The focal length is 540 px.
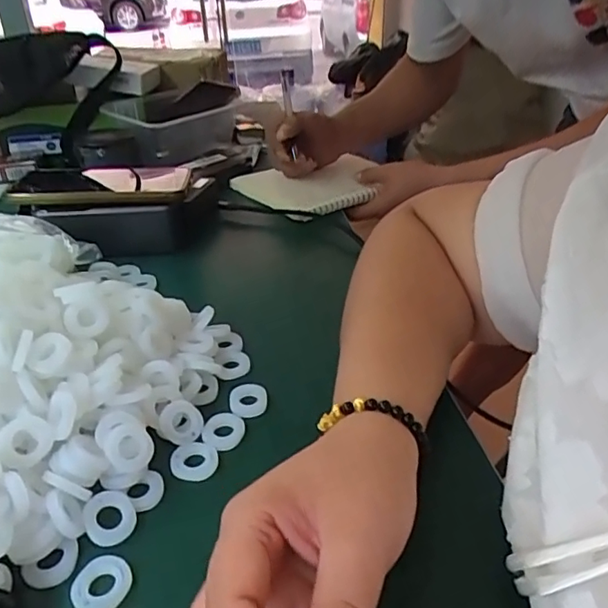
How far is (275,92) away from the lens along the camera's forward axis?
2.433m

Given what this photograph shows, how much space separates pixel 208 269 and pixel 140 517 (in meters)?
0.285

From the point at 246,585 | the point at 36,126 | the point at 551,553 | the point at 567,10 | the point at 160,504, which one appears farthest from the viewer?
the point at 36,126

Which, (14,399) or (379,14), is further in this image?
(379,14)

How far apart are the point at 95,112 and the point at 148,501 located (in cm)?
56.0

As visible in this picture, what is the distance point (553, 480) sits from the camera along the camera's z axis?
0.766ft

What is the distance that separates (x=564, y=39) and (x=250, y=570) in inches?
22.00

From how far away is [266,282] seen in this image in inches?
21.08

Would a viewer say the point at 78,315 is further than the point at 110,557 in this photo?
Yes

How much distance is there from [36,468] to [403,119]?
0.660 meters

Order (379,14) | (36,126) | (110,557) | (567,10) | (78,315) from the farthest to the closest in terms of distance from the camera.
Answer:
1. (379,14)
2. (36,126)
3. (567,10)
4. (78,315)
5. (110,557)

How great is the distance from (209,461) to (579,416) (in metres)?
0.201

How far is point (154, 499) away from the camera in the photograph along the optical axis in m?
0.299

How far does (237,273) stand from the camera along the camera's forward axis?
1.762 feet

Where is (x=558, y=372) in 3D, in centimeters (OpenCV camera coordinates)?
(11.4, 3.1, 24.4)

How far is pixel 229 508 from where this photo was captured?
0.704ft

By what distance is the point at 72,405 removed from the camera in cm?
29.6

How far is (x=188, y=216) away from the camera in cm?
55.8

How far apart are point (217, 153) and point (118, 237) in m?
0.226

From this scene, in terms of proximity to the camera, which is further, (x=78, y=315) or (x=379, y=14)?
(x=379, y=14)

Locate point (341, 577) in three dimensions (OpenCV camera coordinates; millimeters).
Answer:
(13, 94, 187)

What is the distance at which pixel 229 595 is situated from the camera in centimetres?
17.3

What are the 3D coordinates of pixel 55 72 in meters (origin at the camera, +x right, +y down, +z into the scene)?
(-0.326, -0.303, 0.711)
